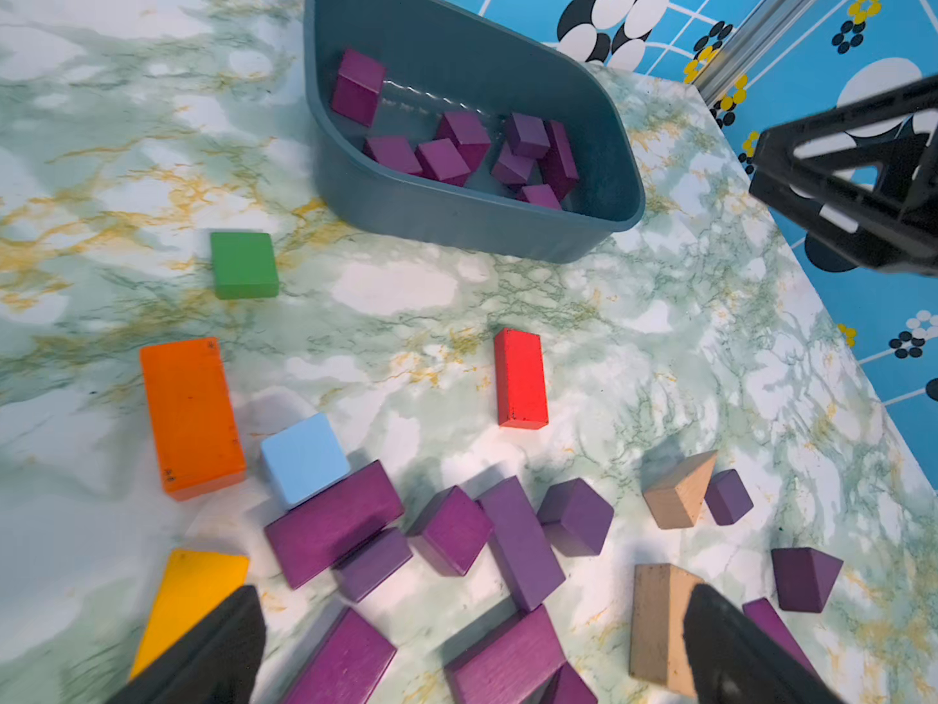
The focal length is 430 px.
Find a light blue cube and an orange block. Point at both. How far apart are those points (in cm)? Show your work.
Light blue cube: at (305, 459), depth ≈ 19.4 cm
Orange block: at (202, 464), depth ≈ 17.7 cm
Gap across the image ≈ 3.6 cm
Depth gap = 19.4 − 17.7 = 1.7 cm
Straight-line distance = √(gap across the image² + depth gap²) = √(3.6² + 1.7²) = 4.0 cm
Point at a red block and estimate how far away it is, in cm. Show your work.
Pixel: (519, 355)
Opposite edges: (518, 331), (523, 428)
Size in the image = √((523 − 518)² + (428 − 331)²) = 97 px
Physical size ≈ 6.3 cm
Distance from the camera = focal length × physical size ÷ size in the image = 430 × 6.3 ÷ 97 = 27.9 cm
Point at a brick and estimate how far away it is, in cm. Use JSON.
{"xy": [511, 663], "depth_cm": 21.6}
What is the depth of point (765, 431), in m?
0.398
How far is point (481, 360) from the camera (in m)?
0.293
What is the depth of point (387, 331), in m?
0.271
